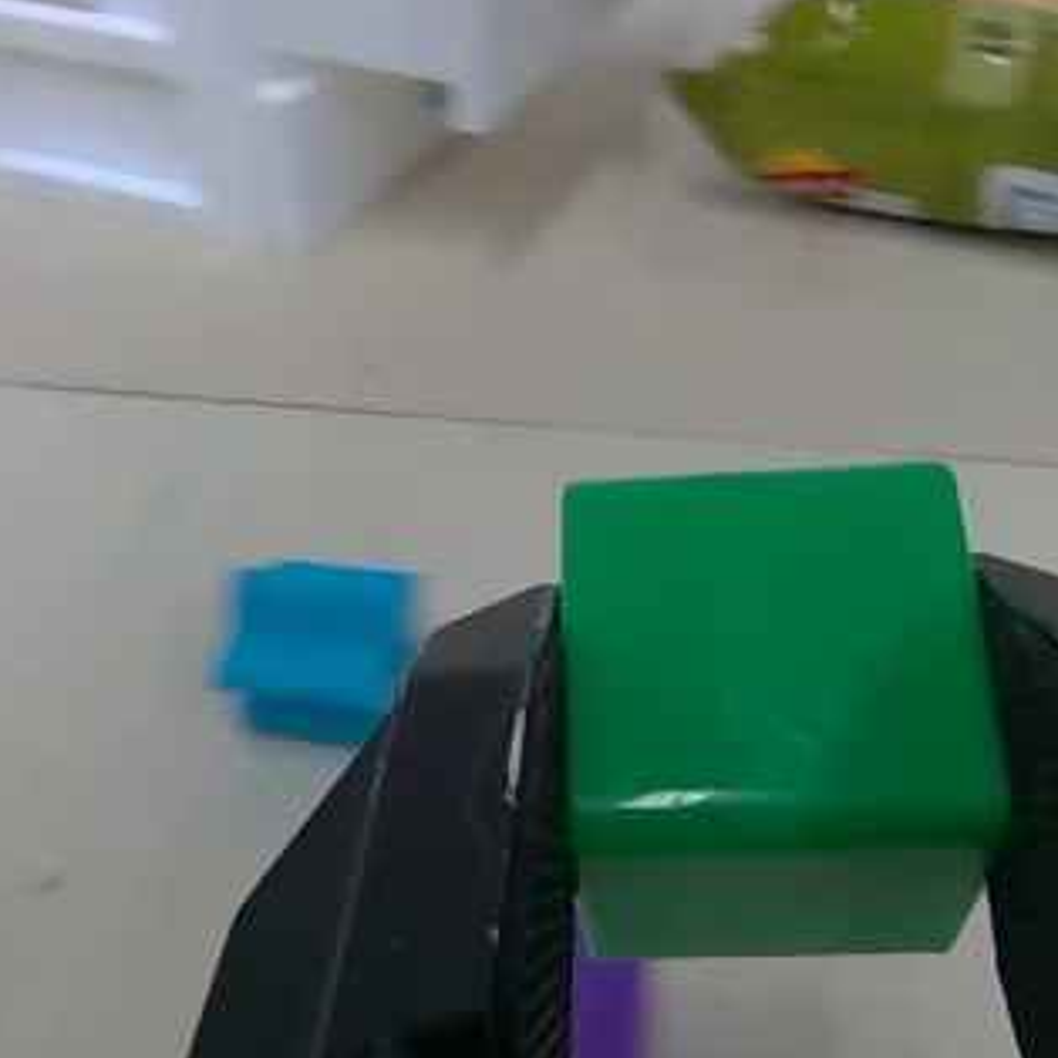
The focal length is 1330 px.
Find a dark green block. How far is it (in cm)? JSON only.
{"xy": [776, 692], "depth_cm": 8.7}
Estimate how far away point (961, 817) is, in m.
0.08
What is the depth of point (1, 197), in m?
0.43
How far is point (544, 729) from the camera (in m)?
0.08
